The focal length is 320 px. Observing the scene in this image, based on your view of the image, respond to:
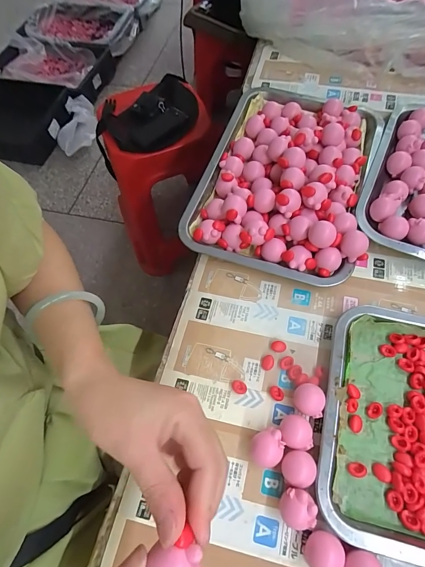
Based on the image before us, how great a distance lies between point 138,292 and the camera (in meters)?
1.275

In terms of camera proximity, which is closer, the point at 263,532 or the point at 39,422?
the point at 263,532

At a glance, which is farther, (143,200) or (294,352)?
(143,200)

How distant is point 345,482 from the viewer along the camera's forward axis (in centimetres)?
26.4

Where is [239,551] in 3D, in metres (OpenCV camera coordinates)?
(0.023, 0.224, 0.249)

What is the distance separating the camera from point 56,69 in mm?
2217

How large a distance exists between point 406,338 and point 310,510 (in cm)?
19.1

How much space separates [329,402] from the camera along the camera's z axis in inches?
11.09

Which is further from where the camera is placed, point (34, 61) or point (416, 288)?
point (34, 61)

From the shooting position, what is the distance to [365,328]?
1.079ft

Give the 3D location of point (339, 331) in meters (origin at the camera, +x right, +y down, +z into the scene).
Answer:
(0.131, 0.050, 0.315)

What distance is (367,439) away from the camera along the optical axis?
0.282 m

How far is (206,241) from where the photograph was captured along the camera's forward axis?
380 millimetres

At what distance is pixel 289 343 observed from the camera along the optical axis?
0.333 meters

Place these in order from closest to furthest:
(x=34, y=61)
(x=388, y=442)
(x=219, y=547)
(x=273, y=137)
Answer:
1. (x=219, y=547)
2. (x=388, y=442)
3. (x=273, y=137)
4. (x=34, y=61)

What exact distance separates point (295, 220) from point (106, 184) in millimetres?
1476

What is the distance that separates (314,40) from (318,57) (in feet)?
0.079

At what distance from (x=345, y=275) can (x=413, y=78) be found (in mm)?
391

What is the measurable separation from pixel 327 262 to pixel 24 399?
1.057ft

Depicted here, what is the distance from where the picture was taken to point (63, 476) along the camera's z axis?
0.306 meters

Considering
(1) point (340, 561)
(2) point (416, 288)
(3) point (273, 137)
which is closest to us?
(1) point (340, 561)

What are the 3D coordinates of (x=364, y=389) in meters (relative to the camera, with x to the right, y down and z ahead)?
(0.153, 0.107, 0.304)

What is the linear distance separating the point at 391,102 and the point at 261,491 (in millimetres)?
556
